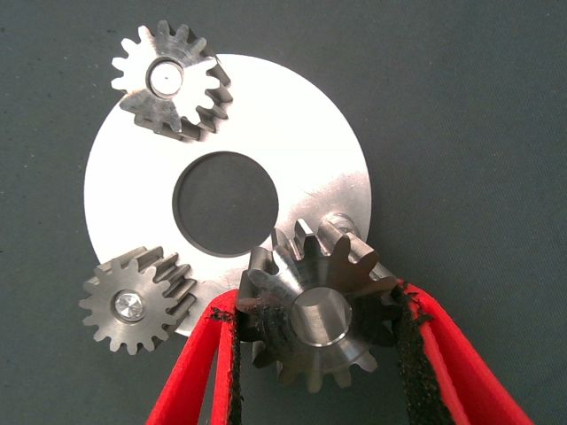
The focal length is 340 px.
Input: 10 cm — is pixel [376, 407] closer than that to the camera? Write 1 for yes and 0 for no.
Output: 0
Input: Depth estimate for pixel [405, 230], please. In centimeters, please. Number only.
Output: 17
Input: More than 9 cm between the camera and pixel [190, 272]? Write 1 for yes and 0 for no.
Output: 1
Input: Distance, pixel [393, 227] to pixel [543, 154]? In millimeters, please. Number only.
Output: 80
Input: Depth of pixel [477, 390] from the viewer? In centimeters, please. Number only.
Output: 6
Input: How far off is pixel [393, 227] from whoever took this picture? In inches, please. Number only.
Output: 7
